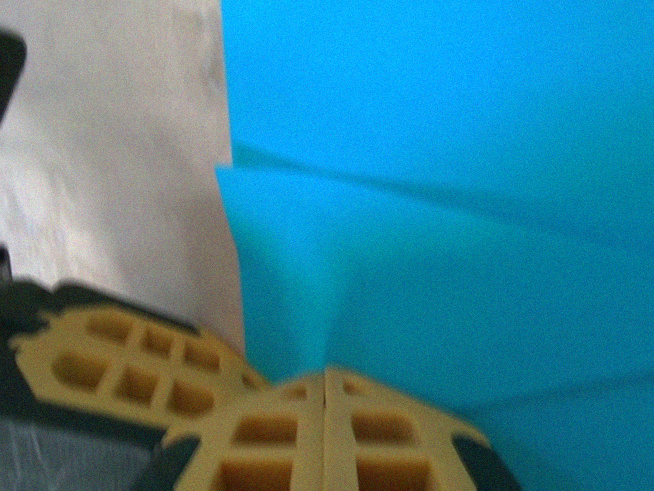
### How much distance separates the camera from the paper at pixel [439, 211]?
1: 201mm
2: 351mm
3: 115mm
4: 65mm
4

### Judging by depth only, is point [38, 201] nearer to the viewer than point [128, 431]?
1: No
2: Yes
1

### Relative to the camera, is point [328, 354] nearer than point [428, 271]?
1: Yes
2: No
2

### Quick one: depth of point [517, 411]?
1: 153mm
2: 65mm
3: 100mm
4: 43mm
2

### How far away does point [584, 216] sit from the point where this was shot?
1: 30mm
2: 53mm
2

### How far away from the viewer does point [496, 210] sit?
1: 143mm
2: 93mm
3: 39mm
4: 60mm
4

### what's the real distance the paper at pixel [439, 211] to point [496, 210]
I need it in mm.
9mm.

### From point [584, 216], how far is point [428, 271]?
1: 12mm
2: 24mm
2

